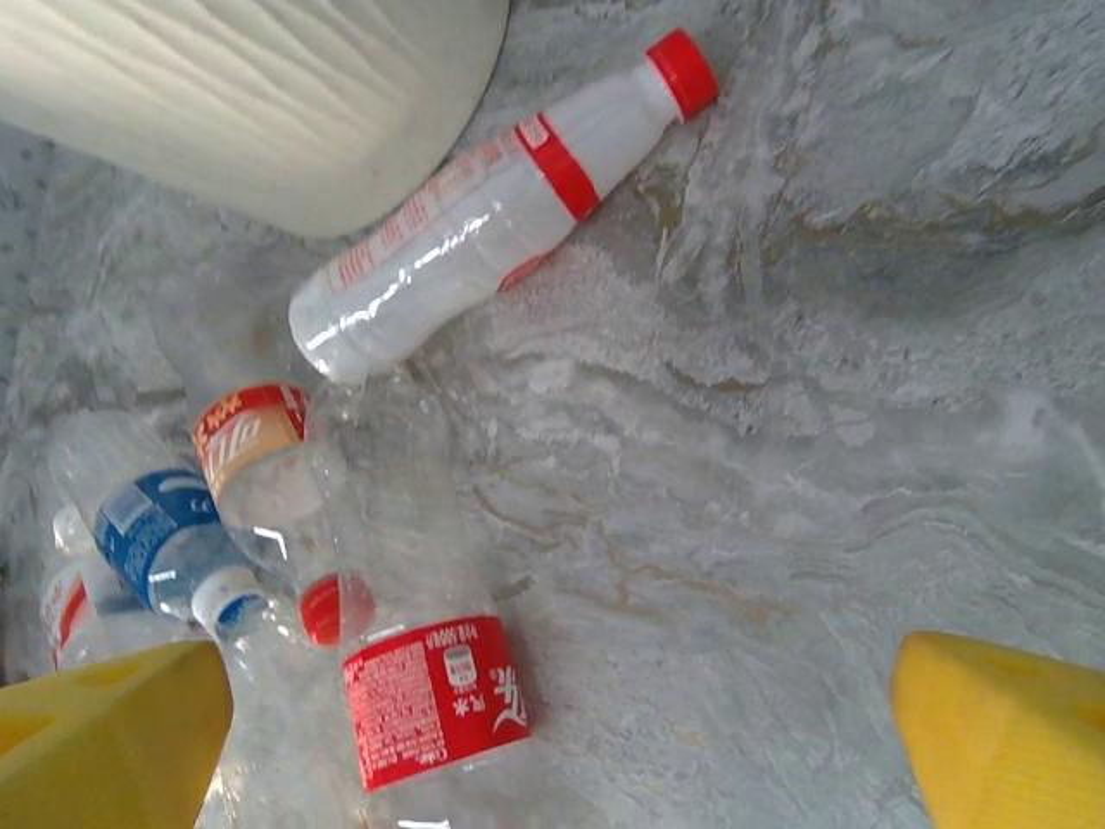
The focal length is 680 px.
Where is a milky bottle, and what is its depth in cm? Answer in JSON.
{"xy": [492, 216], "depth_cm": 26.6}
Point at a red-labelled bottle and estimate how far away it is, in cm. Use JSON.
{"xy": [432, 691], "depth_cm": 22.8}
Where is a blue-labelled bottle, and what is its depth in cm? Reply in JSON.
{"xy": [164, 537], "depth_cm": 33.8}
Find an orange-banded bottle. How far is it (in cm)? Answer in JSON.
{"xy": [259, 441], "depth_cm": 31.2}
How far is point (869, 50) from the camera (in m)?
0.240
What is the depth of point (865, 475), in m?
0.214
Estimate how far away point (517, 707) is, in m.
0.244
